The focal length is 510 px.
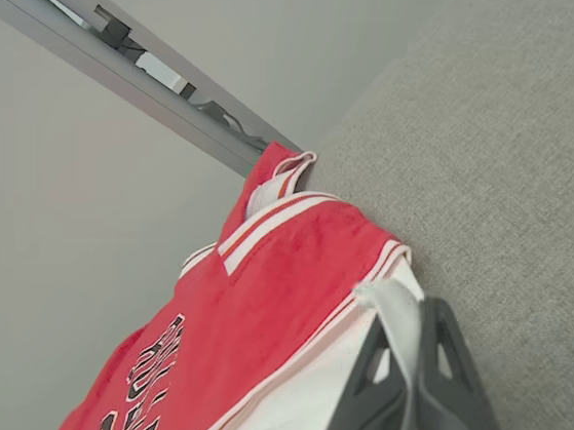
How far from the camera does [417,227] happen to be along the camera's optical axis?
19.7 cm

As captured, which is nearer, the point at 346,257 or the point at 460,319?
the point at 460,319

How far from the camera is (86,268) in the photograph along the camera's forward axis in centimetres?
66.8

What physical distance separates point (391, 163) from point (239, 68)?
38.9cm

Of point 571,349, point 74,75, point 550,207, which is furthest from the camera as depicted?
point 74,75

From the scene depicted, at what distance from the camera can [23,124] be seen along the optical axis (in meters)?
0.59

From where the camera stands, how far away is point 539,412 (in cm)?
11.5

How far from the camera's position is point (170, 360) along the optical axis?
0.26m

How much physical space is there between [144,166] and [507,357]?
1.790ft

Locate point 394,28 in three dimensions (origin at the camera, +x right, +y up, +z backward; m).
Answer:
(0.123, 0.213, -0.593)

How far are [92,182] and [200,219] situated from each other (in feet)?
0.39

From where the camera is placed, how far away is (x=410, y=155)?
0.770 ft

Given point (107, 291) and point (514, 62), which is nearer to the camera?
point (514, 62)

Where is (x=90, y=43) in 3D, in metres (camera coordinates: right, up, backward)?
(-0.185, 0.165, -0.571)

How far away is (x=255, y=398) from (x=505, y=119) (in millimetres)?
139

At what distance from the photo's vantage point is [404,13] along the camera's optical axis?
0.59 m

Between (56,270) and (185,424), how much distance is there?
50.8cm

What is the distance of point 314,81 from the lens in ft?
2.01

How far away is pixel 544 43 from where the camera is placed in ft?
0.66

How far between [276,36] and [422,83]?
34.6 centimetres

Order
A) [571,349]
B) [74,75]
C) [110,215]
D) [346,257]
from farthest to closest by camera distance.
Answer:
[110,215] → [74,75] → [346,257] → [571,349]

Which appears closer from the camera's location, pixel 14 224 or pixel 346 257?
pixel 346 257

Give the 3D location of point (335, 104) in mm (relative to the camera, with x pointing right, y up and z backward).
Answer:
(59, 132, -629)
